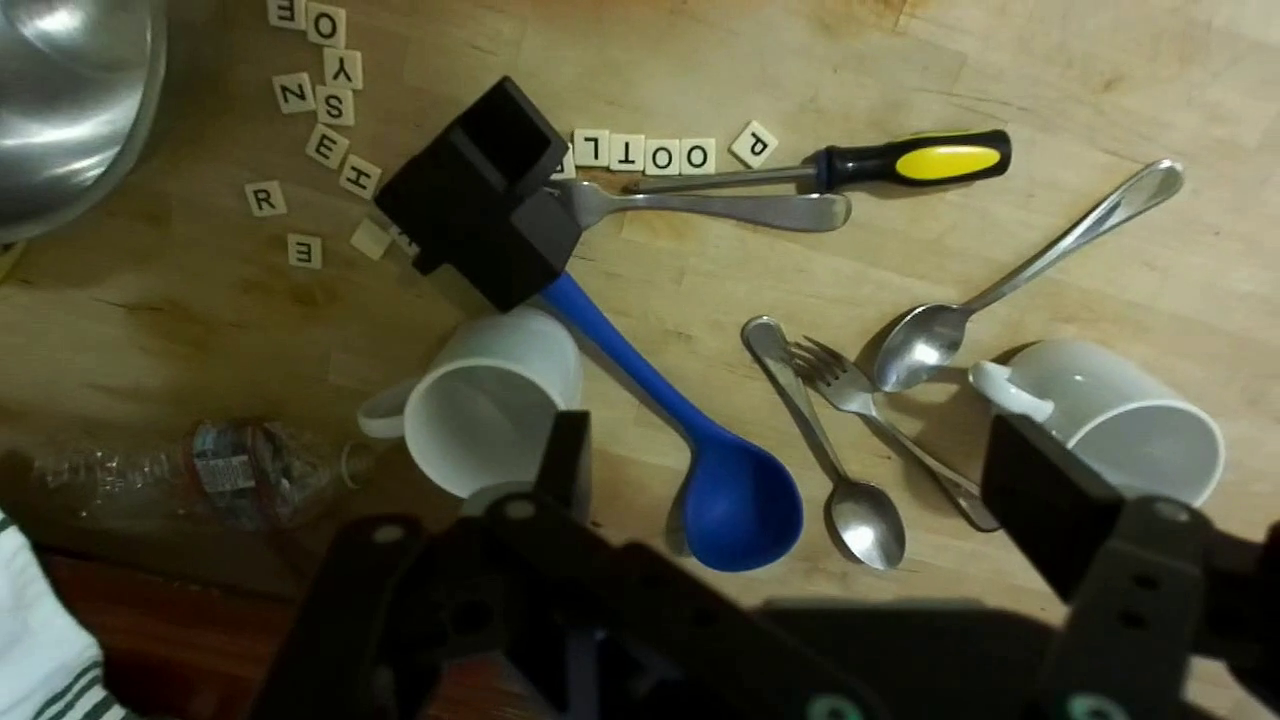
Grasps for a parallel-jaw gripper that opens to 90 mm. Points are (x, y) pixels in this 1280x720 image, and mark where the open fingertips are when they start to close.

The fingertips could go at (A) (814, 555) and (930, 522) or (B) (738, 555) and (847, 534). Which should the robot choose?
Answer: A

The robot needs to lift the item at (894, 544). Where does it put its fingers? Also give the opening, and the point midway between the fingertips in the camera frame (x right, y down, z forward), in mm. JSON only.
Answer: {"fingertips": [[818, 547], [919, 509]], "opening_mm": 70, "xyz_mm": [148, 110, 486]}

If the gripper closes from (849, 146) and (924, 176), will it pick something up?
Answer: No

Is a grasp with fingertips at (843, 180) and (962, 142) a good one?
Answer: No

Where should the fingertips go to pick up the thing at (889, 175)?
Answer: [[887, 117], [887, 203]]

